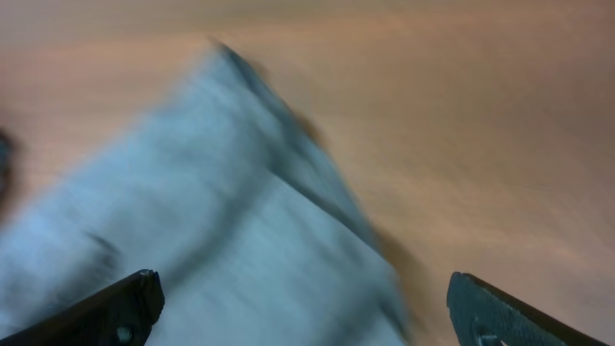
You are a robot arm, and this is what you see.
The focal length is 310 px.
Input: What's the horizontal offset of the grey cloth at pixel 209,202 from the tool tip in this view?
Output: The lateral move that lines the hand up with the grey cloth at pixel 209,202 is 7.9 cm to the left.
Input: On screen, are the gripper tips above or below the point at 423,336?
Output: In the photo, the gripper tips are above the point at 423,336.
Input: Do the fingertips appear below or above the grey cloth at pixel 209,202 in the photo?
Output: In the photo, the fingertips are below the grey cloth at pixel 209,202.
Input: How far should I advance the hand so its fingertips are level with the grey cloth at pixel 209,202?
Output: In the pointing direction, the distance still to close between the jaws and the grey cloth at pixel 209,202 is 15.2 cm.
